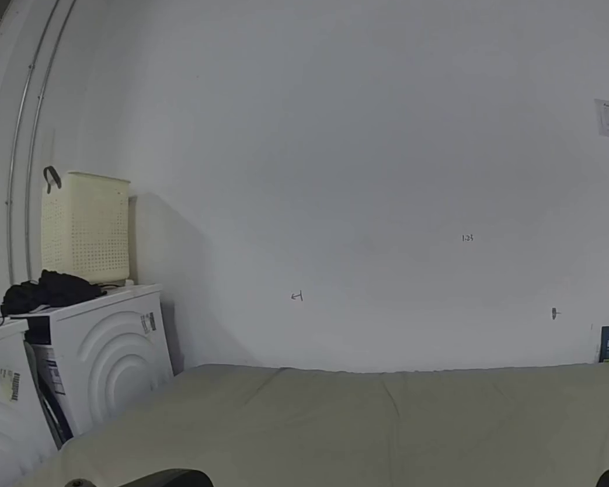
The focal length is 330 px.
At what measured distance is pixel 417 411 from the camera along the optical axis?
0.740 metres

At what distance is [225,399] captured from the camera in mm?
955

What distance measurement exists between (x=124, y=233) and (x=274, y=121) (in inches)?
33.16

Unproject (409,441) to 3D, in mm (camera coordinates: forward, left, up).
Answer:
(608, -210, -431)

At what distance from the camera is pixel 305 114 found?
1283 millimetres

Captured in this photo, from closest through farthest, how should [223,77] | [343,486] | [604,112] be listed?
[343,486], [604,112], [223,77]

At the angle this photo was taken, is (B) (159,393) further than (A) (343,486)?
Yes

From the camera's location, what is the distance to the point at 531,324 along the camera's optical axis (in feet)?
3.206

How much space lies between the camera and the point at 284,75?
131.8 centimetres

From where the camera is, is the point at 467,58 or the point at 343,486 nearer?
the point at 343,486

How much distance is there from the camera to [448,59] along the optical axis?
3.601 feet

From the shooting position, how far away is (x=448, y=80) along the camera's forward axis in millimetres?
1100

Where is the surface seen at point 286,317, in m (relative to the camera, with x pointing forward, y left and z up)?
(1.300, 0.075, -0.288)

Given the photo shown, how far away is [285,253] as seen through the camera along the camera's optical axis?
4.279ft

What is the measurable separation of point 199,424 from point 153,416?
0.183m

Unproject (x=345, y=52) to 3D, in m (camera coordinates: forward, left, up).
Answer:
(1.232, -0.111, 0.778)

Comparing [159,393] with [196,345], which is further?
[196,345]

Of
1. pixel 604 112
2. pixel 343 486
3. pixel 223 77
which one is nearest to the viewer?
pixel 343 486

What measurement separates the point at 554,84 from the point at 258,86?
3.895ft

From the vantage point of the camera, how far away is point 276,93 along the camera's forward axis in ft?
4.355

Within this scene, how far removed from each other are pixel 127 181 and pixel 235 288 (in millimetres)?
765

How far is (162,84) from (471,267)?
1694mm

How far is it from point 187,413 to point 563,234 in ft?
4.597
